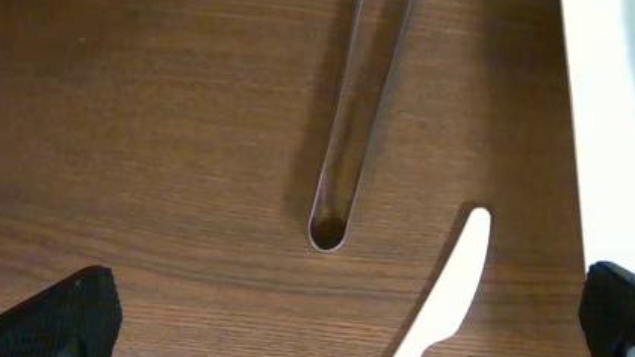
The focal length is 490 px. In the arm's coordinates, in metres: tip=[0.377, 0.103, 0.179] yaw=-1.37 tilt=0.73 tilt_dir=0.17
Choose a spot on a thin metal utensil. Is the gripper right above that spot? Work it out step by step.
Thin metal utensil: at (327, 221)
Going straight down, the gripper lands at: (343, 268)
Offset right in the image ≈ -0.010 m
Offset up in the image ≈ 0.027 m
Image right, in the arm's axes = (cos(yaw), sin(yaw)) = (cos(-1.37), sin(-1.37)) = (0.199, -0.980)
Image up, in the arm's axes = (-sin(yaw), cos(yaw)) = (0.980, 0.199)
Move = offset right * image right + offset up * image up = -0.010 * (0.199, -0.980) + 0.027 * (0.980, 0.199) = (0.024, 0.015) m
Target = tip + move = (0.377, 0.103) + (0.024, 0.015) = (0.401, 0.118) m
Distance to move = sqrt(0.024^2 + 0.015^2) = 0.028 m
Lined up (within 0.02 m)? 0.028 >= 0.02, so no
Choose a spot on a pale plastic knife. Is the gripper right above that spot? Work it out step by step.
Pale plastic knife: at (440, 315)
Going straight down, the gripper lands at: (343, 268)
Offset right in the image ≈ 0.054 m
Offset up in the image ≈ -0.024 m
Image right, in the arm's axes = (cos(yaw), sin(yaw)) = (cos(-1.37), sin(-1.37)) = (0.199, -0.980)
Image up, in the arm's axes = (-sin(yaw), cos(yaw)) = (0.980, 0.199)
Move = offset right * image right + offset up * image up = 0.054 * (0.199, -0.980) + (-0.024) * (0.980, 0.199) = (-0.013, -0.058) m
Target = tip + move = (0.377, 0.103) + (-0.013, -0.058) = (0.364, 0.045) m
Distance to move = sqrt((-0.013)^2 + (-0.058)^2) = 0.059 m
Lined up (within 0.02 m)? 0.059 >= 0.02, so no
